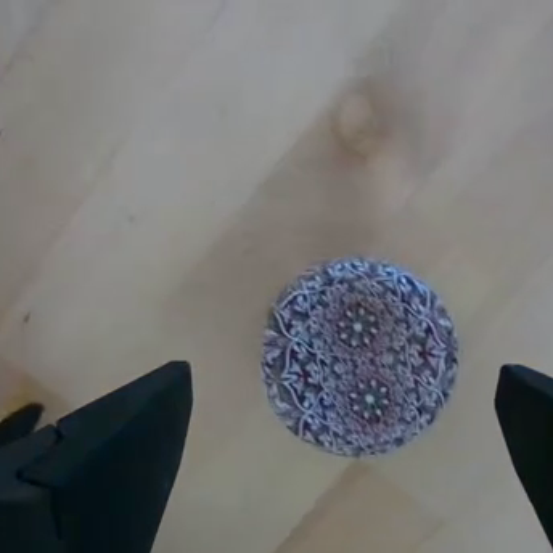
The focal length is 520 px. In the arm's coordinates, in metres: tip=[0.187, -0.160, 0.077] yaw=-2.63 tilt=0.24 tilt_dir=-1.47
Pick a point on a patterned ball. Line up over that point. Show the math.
Patterned ball: at (360, 354)
Where the gripper would land: (311, 336)
Error right in the picture ≈ 0.016 m
Error up in the picture ≈ -0.007 m
Picture right, in the arm's axes = (cos(yaw), sin(yaw)) = (cos(-2.63), sin(-2.63)) = (-0.872, -0.490)
Picture up, in the arm's axes = (-sin(yaw), cos(yaw)) = (0.490, -0.872)
Move = error right × picture right + error up × picture up = 0.016 × (-0.872, -0.490) + (-0.007) × (0.490, -0.872) = (-0.017, -0.002) m
Goal = tip + move = (0.187, -0.160) + (-0.017, -0.002) = (0.170, -0.162) m
Distance to move = √((-0.017)² + (-0.002)²) = 0.017 m
Already lined up (within 0.02 m)? 0.017 < 0.02, so yes
